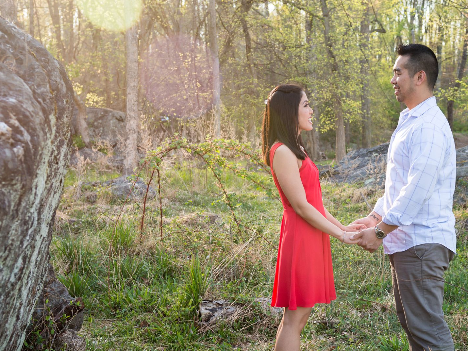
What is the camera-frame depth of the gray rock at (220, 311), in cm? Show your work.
Edge pixels: (199, 311), (236, 308)
True size across the line of sight ≈ 32.7 cm
Size in the image = sqrt((236 - 199)^2 + (311 - 308)^2) = 37 px
Focal length ≈ 490 px
Distance from the camera = focal length * true size / size in the image = 490 * 32.7 / 37 = 433.1 cm
